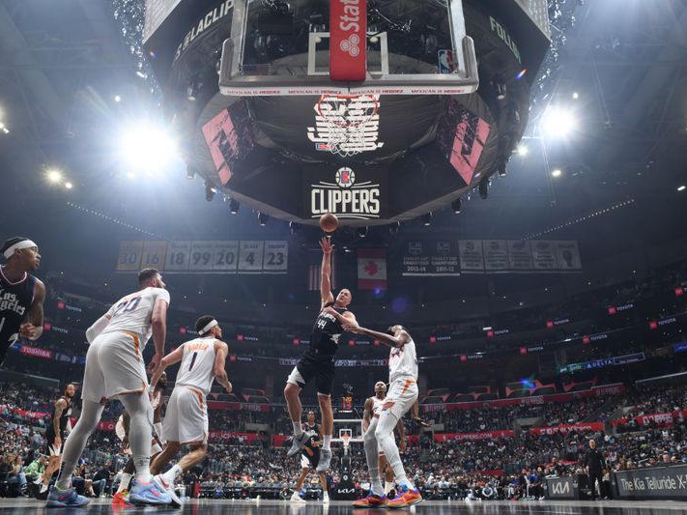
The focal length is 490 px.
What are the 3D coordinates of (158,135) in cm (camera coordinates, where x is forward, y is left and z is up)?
(2108, 806, 531)

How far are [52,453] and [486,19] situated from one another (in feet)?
33.1

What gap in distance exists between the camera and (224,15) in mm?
7466

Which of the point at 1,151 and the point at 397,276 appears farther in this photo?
the point at 397,276

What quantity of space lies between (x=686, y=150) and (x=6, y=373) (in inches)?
1495

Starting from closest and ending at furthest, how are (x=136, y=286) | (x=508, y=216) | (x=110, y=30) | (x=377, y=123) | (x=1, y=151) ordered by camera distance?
(x=377, y=123) < (x=110, y=30) < (x=1, y=151) < (x=508, y=216) < (x=136, y=286)

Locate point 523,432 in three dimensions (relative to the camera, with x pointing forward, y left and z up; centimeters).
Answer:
(3271, -1201, -1169)

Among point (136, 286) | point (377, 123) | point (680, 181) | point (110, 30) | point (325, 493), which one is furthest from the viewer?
point (136, 286)

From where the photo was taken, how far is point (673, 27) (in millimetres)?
15642

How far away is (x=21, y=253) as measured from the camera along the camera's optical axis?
14.4 feet

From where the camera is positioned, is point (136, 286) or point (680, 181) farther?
point (136, 286)

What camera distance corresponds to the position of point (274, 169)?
9923 millimetres

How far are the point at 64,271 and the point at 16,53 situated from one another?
21160 millimetres

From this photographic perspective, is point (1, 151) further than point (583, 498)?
Yes

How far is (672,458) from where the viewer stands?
17.1 m

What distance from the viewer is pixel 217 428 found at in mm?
33046

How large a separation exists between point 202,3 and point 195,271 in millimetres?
20780

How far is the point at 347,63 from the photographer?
5.54 meters

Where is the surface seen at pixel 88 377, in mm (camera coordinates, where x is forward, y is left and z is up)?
(4197, 2222, -1044)

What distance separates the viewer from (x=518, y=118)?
8.57 m

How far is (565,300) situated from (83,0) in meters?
35.2

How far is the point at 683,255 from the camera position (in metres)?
32.8

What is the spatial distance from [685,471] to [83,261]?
3631 centimetres
